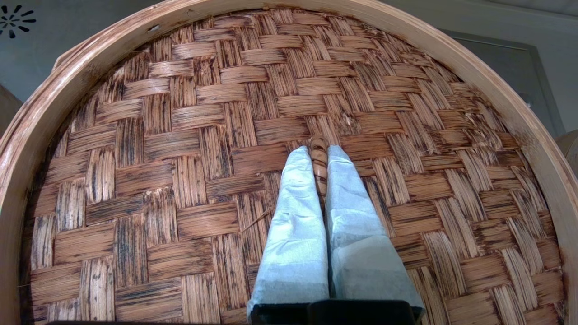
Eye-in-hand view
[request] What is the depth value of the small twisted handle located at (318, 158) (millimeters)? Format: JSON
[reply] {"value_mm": 137}
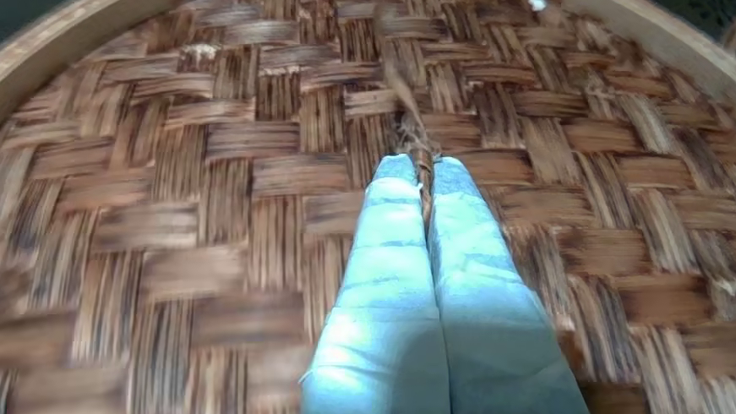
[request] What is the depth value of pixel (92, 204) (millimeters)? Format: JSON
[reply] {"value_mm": 139}
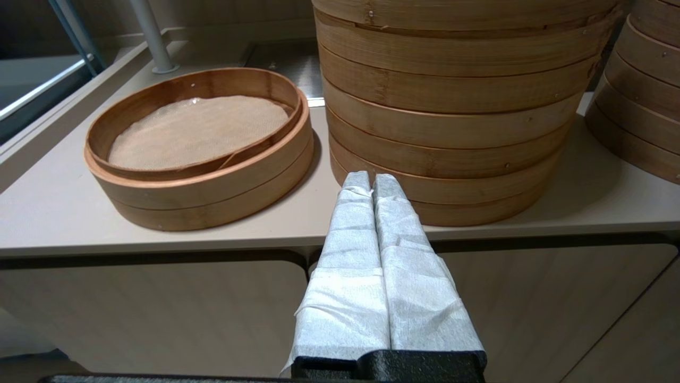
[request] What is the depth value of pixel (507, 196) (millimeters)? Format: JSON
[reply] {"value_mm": 340}
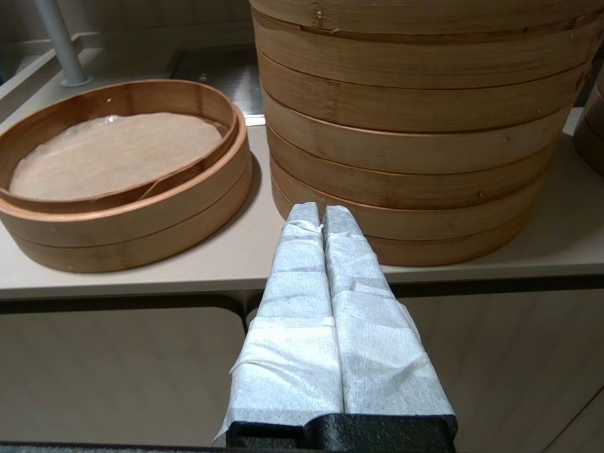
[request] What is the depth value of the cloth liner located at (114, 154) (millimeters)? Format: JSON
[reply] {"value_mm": 467}
